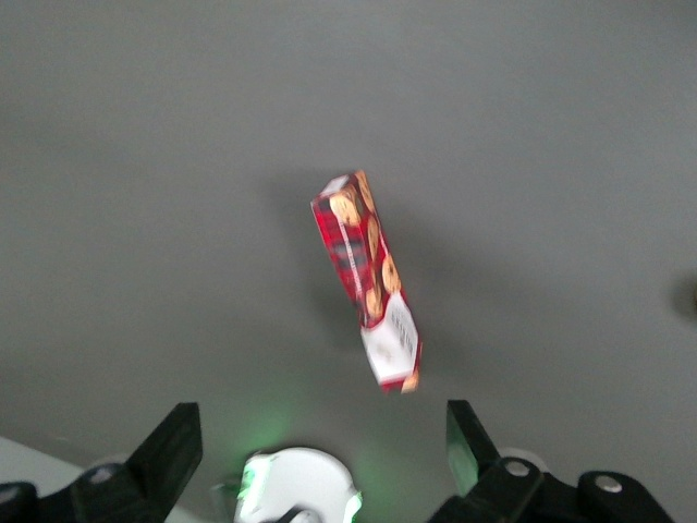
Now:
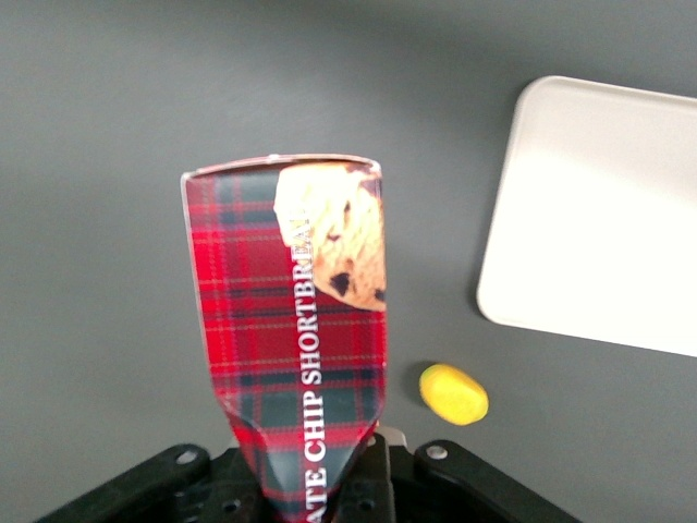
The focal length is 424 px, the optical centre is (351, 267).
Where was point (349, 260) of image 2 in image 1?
moved
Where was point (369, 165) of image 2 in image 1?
moved
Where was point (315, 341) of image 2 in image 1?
moved
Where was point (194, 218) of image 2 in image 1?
moved
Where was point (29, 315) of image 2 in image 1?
[292, 174]
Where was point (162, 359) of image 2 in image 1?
[423, 233]
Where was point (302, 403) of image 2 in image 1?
moved
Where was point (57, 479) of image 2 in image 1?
[290, 338]
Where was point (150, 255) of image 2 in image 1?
[438, 121]
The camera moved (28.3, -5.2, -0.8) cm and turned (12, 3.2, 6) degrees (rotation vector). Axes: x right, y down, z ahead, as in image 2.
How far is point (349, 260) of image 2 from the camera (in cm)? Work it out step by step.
Match in image 1: it moved, so can't triangulate
Depth by eye: about 8.3 cm
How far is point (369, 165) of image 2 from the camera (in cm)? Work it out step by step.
Match in image 1: it moved, so can't triangulate
Depth by eye: about 8.3 cm
